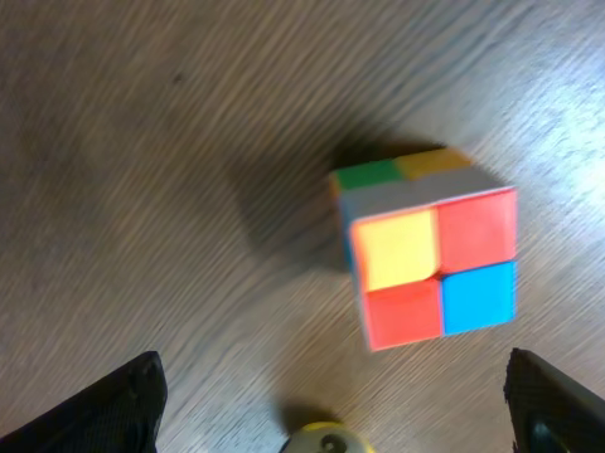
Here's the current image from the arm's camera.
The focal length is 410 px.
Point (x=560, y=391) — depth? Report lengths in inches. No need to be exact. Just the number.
3
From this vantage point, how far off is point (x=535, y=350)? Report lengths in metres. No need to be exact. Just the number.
0.21
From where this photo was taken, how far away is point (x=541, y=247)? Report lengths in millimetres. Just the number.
180
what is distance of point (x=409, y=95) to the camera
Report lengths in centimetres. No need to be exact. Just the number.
15
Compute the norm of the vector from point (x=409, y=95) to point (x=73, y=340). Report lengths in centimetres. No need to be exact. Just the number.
18
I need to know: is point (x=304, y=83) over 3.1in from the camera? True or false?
true
